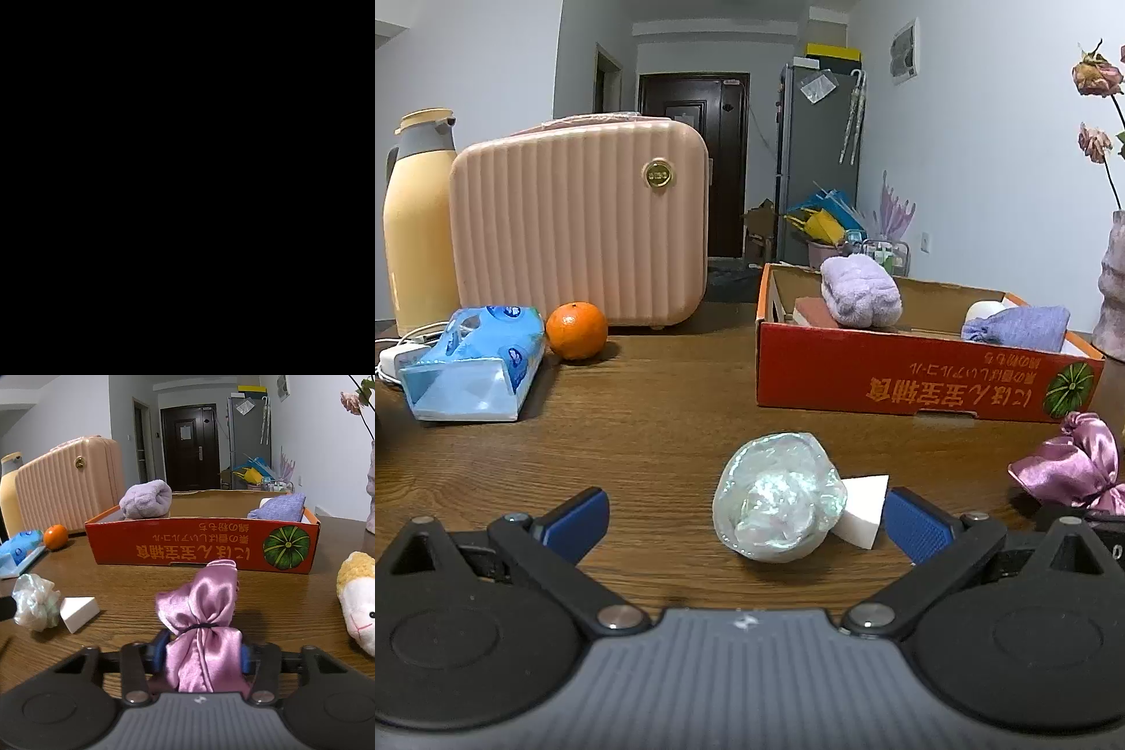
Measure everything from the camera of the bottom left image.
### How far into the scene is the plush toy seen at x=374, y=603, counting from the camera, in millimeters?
Estimated at 124 mm.

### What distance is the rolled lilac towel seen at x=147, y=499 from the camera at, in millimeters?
That's 288 mm.

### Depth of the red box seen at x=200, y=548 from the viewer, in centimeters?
The camera is 27.3 cm from the red box seen at x=200, y=548.

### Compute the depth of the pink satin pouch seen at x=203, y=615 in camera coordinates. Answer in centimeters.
I'd say 12.4 cm.

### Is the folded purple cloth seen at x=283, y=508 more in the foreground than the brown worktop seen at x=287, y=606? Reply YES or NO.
NO.

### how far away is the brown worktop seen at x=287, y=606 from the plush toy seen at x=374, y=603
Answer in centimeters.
About 9.5 cm apart.

